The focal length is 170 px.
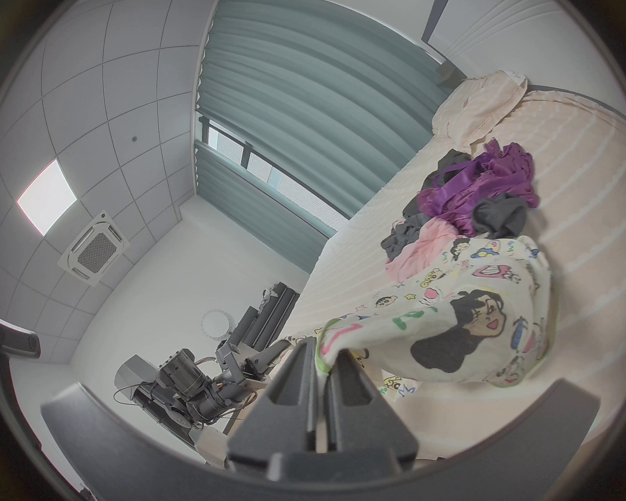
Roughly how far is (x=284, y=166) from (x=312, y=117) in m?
0.68

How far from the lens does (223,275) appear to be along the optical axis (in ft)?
9.64

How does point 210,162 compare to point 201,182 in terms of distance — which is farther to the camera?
point 201,182

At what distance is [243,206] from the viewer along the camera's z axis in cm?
270.2

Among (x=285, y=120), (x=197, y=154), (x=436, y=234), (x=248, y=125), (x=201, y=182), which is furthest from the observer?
(x=201, y=182)

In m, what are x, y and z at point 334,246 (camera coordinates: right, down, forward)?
(0.197, -0.039, 1.596)

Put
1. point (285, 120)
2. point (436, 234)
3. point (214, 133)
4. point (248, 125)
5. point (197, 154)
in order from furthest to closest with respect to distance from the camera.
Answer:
point (197, 154) → point (214, 133) → point (248, 125) → point (285, 120) → point (436, 234)

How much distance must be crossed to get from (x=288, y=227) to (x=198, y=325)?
220.8 cm

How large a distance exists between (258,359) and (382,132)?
169.8 cm

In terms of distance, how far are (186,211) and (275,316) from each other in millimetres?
2545

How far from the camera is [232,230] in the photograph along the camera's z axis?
10.085 ft

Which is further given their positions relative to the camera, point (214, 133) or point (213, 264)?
point (213, 264)

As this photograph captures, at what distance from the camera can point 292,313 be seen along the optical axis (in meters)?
1.40

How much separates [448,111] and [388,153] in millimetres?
788

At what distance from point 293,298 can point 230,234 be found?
164.7cm

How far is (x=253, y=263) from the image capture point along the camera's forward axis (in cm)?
304.6

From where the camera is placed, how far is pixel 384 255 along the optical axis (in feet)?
2.22

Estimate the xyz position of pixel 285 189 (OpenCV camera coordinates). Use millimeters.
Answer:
(-376, -820, 2268)

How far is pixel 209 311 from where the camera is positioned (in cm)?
259.5

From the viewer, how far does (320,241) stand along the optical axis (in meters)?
2.57

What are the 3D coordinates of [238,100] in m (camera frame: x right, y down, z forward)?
(-0.835, -1.650, 1.451)

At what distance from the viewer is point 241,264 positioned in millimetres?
3124

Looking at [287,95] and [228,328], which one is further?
[228,328]
